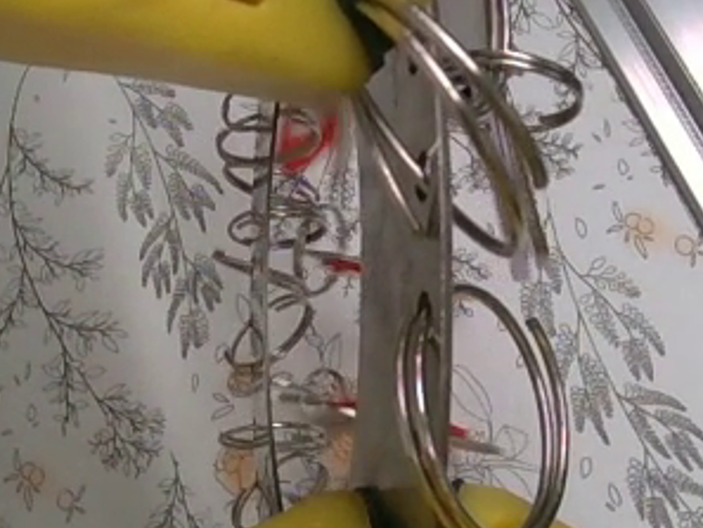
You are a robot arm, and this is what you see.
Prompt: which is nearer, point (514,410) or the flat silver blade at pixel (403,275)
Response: flat silver blade at pixel (403,275)

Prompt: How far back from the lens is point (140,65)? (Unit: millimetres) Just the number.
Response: 61

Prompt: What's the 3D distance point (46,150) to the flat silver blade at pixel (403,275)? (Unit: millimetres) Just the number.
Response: 274

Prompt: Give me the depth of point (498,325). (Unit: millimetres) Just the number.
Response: 275

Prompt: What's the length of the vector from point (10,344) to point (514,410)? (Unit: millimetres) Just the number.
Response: 166

